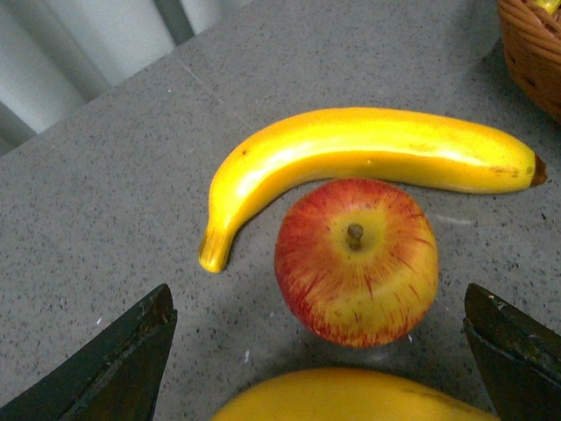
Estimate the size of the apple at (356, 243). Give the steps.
Real size ~ 6.9 cm
Opposite edges: (356, 178), (356, 346)
Size in pixels = 346 - 178 = 168 px
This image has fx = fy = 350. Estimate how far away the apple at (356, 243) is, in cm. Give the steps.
Distance from the camera = focal length * real size / size in pixels = 350 * 6.9 / 168 = 14.4 cm
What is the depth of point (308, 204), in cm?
14.6
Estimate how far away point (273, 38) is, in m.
0.317
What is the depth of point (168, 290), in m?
0.093
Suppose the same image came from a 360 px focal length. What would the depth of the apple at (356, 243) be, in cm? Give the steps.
Distance from the camera = focal length * real size / size in pixels = 360 * 6.9 / 168 = 14.8 cm
